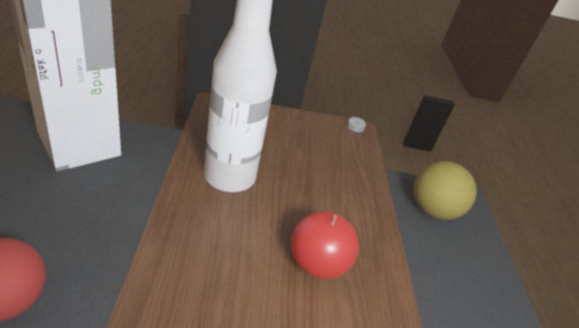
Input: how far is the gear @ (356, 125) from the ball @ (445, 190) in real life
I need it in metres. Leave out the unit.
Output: 0.185
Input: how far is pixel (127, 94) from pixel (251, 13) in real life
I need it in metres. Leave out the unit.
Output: 1.792
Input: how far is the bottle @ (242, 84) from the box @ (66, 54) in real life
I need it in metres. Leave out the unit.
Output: 0.160
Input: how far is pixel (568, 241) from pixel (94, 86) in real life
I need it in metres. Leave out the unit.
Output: 1.952
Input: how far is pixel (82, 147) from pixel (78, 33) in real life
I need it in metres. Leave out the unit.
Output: 0.126
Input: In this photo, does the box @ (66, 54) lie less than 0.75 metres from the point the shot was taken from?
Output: Yes.
